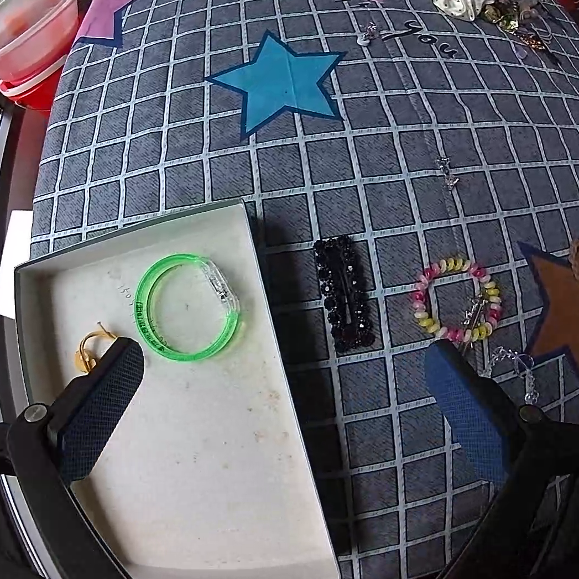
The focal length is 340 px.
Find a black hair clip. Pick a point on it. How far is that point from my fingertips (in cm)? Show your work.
Where the fingertips would meet: pixel (283, 331), depth ≈ 13.1 cm
Black hair clip: pixel (345, 301), depth ≈ 23.6 cm
Ahead = object depth - fingertip depth = 23.6 - 13.1 = 10.5 cm
Right of the fingertips ≈ 4.4 cm
Down from the fingertips ≈ 0.7 cm
Straight-line distance = sqrt(ahead^2 + right^2 + down^2) = sqrt(10.5^2 + 4.4^2 + 0.7^2) = 11.4 cm
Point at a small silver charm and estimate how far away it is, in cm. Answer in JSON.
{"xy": [447, 171], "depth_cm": 25.8}
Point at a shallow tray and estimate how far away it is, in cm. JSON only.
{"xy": [196, 446], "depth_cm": 21.4}
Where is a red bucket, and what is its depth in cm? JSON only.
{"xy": [42, 90], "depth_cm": 71.0}
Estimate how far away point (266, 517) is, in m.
0.196
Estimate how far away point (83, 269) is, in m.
0.256
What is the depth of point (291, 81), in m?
0.293
